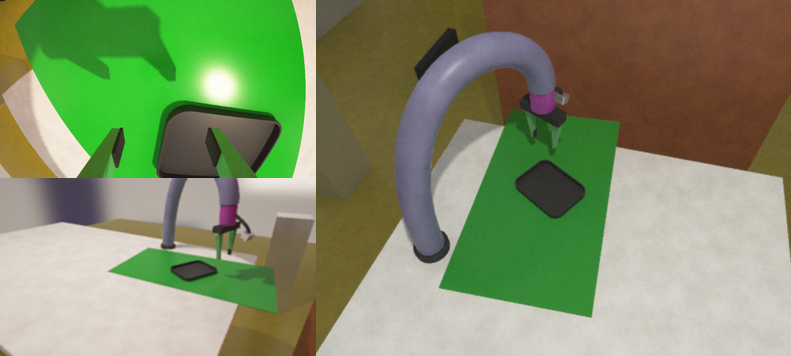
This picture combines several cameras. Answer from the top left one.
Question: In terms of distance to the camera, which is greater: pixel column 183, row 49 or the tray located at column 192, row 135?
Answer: tray located at column 192, row 135

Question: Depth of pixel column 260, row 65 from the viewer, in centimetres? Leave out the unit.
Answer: 16.4

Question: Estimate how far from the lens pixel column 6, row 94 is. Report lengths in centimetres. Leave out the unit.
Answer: 20.9

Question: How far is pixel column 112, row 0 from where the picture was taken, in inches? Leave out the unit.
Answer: 5.8

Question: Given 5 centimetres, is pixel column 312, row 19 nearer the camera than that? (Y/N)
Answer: N

